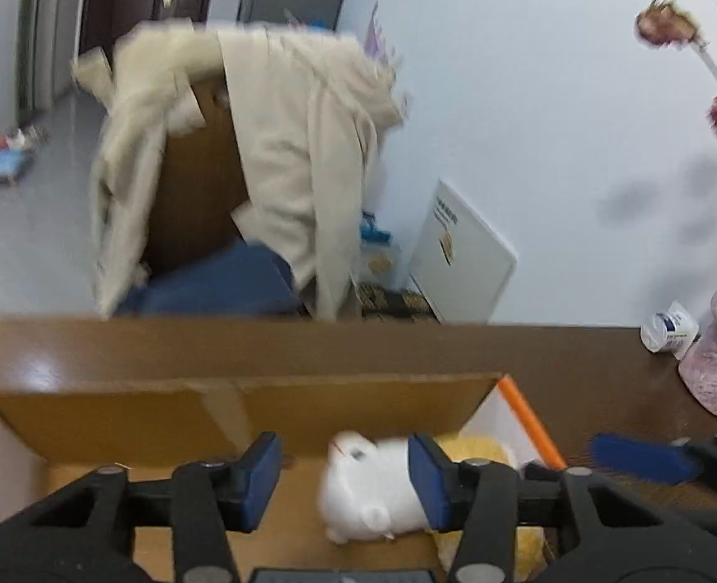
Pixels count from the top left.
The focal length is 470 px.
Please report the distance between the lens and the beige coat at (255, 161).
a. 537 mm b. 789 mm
b

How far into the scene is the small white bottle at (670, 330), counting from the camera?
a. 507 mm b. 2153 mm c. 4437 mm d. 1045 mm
a

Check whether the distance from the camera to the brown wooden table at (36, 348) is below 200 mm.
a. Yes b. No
b

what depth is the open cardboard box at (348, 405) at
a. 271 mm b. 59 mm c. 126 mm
a

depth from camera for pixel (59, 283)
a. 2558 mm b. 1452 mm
b

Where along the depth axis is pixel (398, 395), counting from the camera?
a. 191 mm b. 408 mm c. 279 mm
c

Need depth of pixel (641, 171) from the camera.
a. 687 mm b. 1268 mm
a

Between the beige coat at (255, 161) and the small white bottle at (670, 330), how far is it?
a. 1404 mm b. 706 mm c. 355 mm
b

